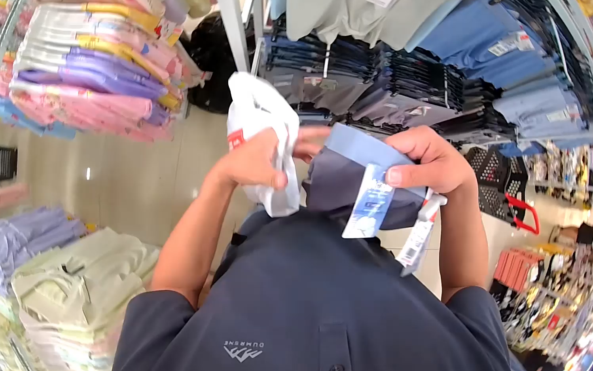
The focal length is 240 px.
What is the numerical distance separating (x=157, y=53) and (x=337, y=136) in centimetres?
54.4

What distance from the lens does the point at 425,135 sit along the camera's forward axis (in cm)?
22.2

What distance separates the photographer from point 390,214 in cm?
27.1

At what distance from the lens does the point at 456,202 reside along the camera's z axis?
0.864ft

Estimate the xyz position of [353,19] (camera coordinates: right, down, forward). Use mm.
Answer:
(117, -311, 375)

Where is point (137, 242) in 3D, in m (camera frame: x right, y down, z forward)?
(-0.659, 0.253, 0.843)

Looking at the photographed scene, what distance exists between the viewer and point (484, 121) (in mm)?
667

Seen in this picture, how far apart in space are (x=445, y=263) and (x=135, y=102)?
0.706 m

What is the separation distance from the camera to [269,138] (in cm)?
31.4

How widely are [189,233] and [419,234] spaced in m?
0.302

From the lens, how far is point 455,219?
0.274m

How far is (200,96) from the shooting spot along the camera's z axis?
1213 mm

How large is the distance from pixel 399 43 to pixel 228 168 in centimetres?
45.4

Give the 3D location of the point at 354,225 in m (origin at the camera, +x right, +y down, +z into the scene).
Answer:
(0.057, 0.040, 0.234)

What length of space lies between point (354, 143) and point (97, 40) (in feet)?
1.769

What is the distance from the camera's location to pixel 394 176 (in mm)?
224

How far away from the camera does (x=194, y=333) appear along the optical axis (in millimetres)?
205

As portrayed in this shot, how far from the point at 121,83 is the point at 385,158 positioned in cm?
54.9
